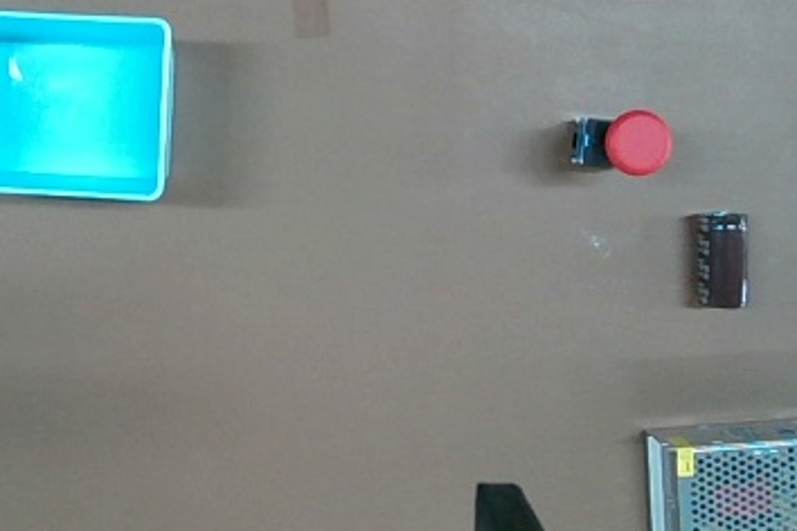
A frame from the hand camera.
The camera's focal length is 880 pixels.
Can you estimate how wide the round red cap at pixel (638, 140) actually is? I'd put it at 3.8 cm.
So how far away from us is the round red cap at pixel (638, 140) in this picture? Close to 50.7 cm.
